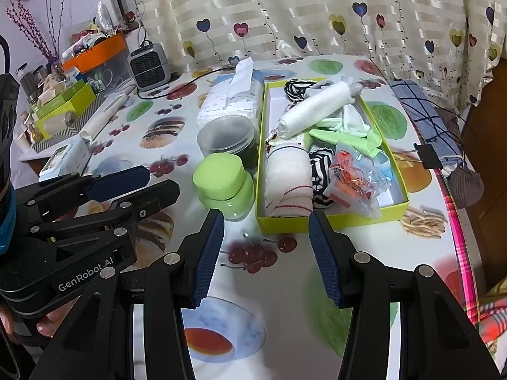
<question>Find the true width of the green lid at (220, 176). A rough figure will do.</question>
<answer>about 53mm</answer>
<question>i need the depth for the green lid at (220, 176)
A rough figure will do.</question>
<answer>about 209mm</answer>
